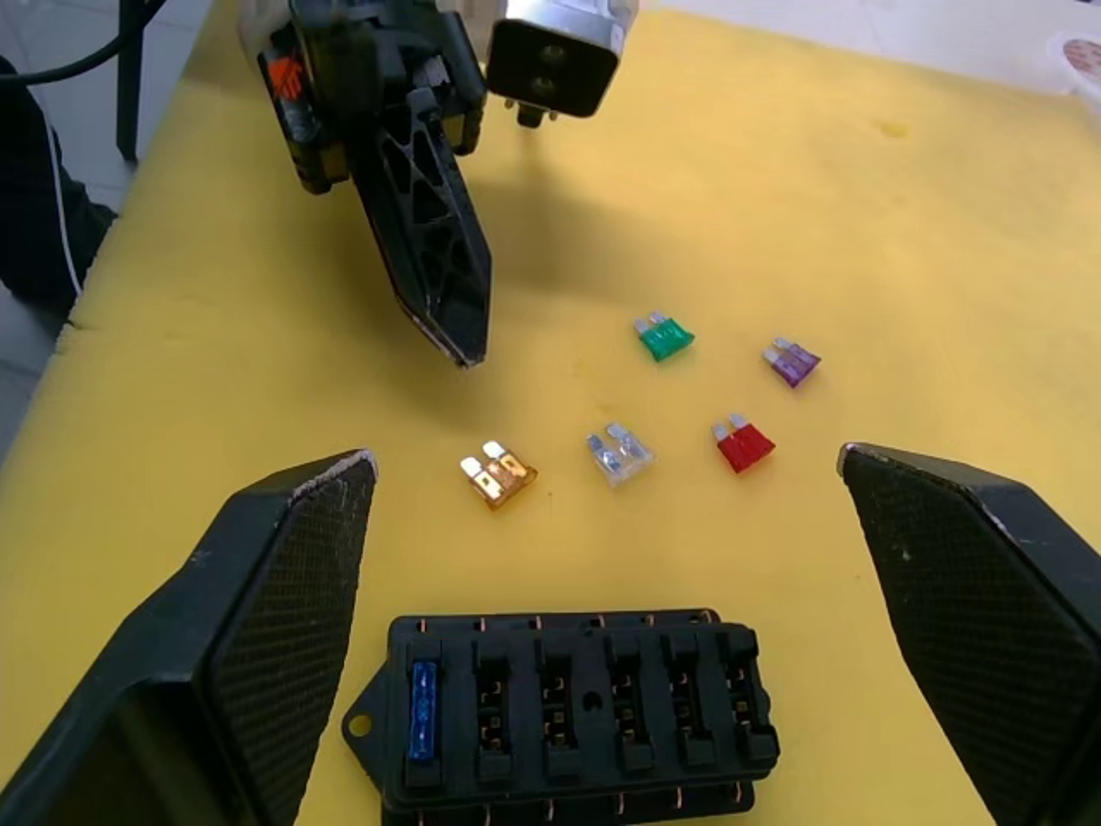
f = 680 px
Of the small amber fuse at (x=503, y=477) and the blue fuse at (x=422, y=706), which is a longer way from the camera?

the small amber fuse

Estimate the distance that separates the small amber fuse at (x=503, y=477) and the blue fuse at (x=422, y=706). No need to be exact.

8 cm

